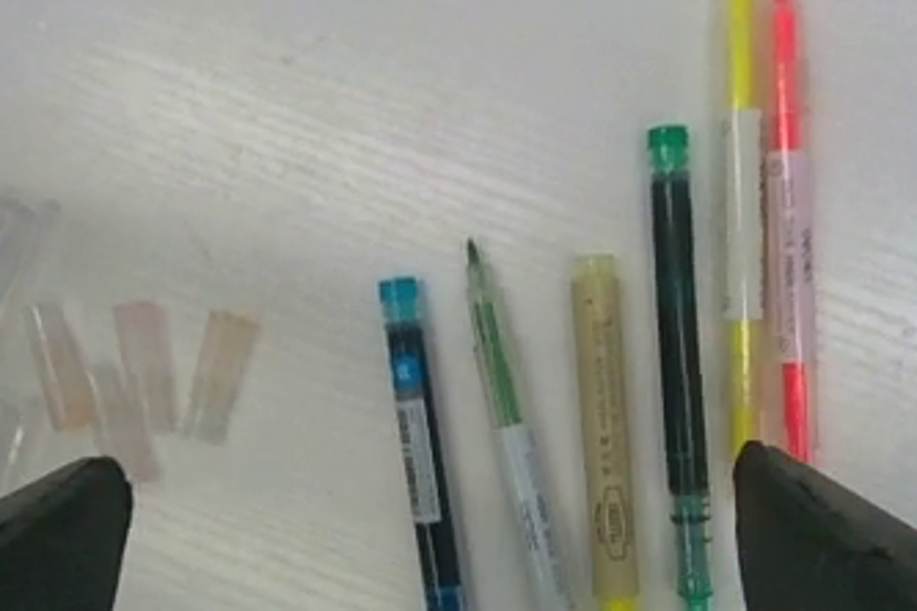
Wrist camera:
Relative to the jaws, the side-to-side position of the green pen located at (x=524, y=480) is 0.020 m to the right.
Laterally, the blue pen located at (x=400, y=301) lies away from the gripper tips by 0.010 m to the left.
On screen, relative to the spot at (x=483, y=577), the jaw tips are higher.
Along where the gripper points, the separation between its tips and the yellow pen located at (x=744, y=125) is 0.114 m.
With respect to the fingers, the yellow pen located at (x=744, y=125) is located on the right.
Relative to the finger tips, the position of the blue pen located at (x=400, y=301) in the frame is higher.
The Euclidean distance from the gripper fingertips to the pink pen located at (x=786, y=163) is 0.136 m.
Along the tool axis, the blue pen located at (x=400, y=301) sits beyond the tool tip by 0.094 m.
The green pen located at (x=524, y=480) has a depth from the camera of 0.262 m.
